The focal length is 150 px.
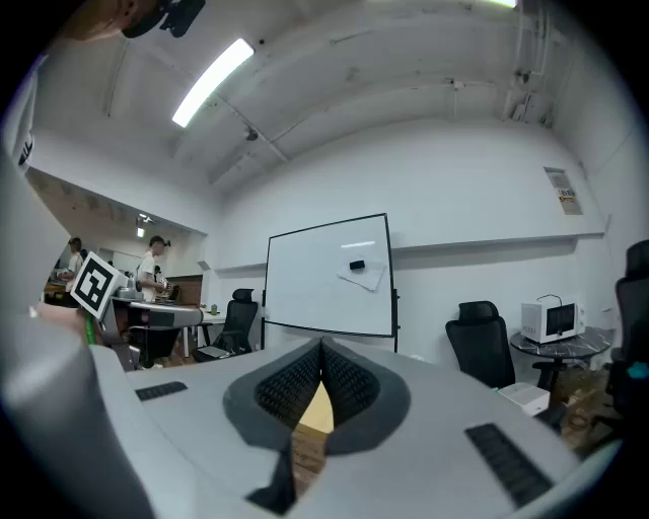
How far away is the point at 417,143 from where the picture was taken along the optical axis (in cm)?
120.5

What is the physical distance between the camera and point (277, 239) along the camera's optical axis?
1.515m

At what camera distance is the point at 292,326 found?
1249 mm

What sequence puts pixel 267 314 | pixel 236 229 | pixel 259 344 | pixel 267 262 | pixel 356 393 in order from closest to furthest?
pixel 356 393 < pixel 267 314 < pixel 267 262 < pixel 259 344 < pixel 236 229

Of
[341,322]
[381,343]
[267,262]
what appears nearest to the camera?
[341,322]

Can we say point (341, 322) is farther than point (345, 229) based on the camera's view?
No

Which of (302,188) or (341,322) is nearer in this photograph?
(341,322)

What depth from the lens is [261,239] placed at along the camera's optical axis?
1875 millimetres

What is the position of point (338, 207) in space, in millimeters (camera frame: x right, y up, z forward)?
(134, 551, 1456)

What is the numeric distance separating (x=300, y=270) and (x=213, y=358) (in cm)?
120.2

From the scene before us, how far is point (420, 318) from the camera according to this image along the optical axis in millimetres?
1083

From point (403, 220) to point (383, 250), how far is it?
0.368 metres

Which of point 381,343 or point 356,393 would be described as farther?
point 381,343

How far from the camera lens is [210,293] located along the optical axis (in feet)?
7.430

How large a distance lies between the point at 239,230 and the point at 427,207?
7.944ft

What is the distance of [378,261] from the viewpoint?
1.043m

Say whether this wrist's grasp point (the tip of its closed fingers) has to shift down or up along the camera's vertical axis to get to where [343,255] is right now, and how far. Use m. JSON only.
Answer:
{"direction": "up", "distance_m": 0.106}

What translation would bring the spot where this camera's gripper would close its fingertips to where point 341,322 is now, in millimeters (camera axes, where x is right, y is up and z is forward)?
(128, -388, 967)

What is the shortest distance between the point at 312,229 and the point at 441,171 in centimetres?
130.9

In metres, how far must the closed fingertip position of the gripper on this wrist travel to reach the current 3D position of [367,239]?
1.077

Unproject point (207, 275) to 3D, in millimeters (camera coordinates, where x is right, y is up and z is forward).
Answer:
(-2129, -224, 2373)

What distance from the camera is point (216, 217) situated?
2.509m

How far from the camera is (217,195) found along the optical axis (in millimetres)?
2540

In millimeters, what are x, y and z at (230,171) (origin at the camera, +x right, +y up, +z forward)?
(-1638, 1590, 2186)

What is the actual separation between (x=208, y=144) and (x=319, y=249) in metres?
2.589

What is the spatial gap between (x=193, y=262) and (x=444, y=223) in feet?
14.460

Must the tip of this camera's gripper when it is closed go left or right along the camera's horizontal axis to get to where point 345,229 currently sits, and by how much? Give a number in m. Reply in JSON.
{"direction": "right", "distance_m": 0.172}
